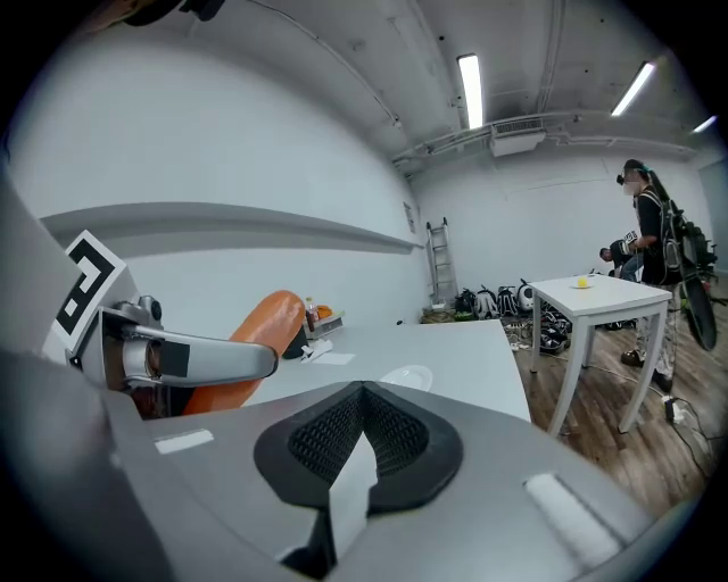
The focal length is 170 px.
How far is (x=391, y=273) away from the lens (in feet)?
6.645

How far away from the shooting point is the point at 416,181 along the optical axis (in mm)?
2948

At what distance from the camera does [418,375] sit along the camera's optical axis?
1.275ft

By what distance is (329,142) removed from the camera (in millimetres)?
1198

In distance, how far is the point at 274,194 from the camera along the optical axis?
0.775m

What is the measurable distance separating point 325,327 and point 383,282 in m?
1.038

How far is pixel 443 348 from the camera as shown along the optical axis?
1.649ft

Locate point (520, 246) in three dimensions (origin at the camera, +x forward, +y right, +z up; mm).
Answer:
(2171, 2557, 785)

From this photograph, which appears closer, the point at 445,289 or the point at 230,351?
the point at 230,351

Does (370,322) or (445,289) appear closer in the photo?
(370,322)

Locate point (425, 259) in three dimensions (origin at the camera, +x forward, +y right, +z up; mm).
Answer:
(3048, 1160, 639)

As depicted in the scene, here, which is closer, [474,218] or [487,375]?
[487,375]

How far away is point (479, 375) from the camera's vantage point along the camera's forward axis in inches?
12.82

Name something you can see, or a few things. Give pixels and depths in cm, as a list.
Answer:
- sausage [272, 319]: 13.3 cm

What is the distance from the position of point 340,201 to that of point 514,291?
2.767 metres

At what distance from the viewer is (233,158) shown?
0.593 meters

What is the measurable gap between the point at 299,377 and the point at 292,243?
2.662 ft

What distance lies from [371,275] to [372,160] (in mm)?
1492
